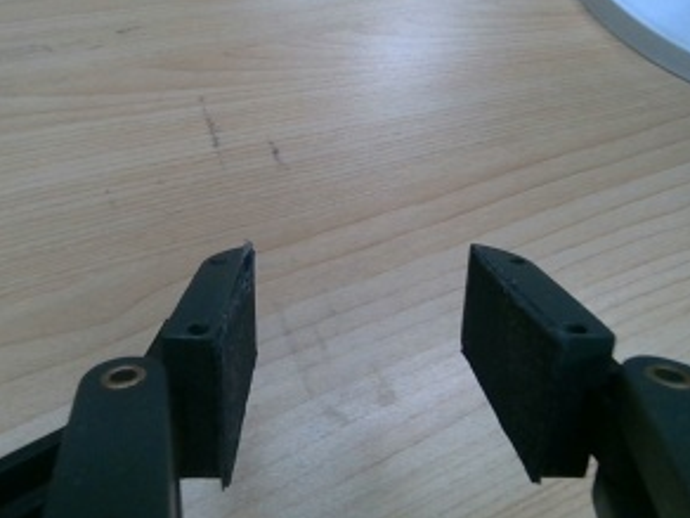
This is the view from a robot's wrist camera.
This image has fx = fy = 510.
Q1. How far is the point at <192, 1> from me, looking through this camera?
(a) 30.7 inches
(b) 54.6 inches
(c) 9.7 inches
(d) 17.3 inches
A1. (c)

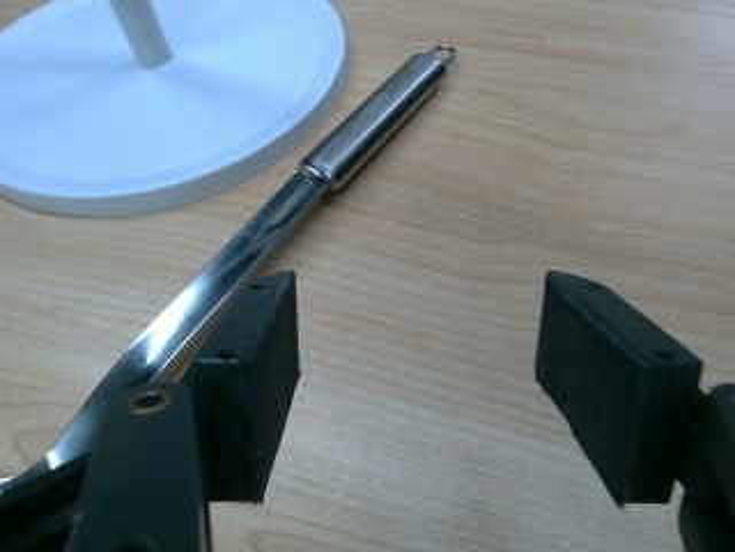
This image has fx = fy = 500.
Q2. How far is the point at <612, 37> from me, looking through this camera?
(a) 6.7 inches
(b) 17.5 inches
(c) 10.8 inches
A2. (c)

